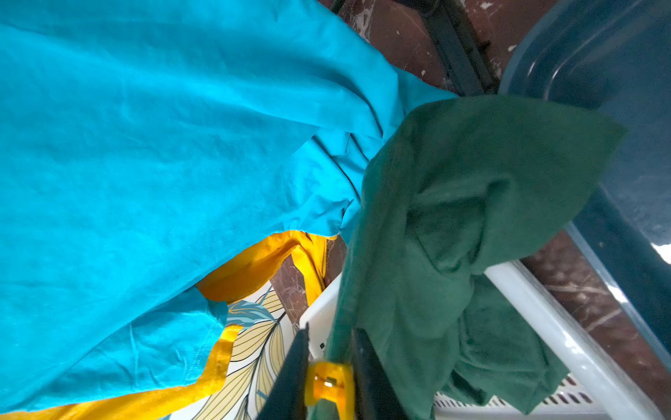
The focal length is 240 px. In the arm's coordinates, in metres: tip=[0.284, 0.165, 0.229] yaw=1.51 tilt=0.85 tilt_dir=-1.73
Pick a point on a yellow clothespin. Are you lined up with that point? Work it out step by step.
Yellow clothespin: pixel (329, 385)
Spot straight below the gripper: (436, 255)
Gap right in the picture ≈ 0.013 m (measured in the arm's xy plane; from this camera angle, the point appears left of the landing spot)
Gap up in the picture ≈ 0.003 m
Picture right, in the arm's axes = (cos(yaw), sin(yaw)) = (cos(1.51), sin(1.51)) = (0.061, 0.998)
Picture up, in the arm's axes = (-sin(yaw), cos(yaw)) = (-0.998, 0.061)
Move = gap right × picture right + gap up × picture up = 0.013 × (0.061, 0.998) + 0.003 × (-0.998, 0.061) = (-0.002, 0.013) m
Target = tip + move = (0.284, 0.165) + (-0.002, 0.013) = (0.282, 0.178) m
Distance to move = √((-0.002)² + 0.013²) = 0.013 m
Lined up (within 0.02 m)? 0.013 < 0.02, so yes
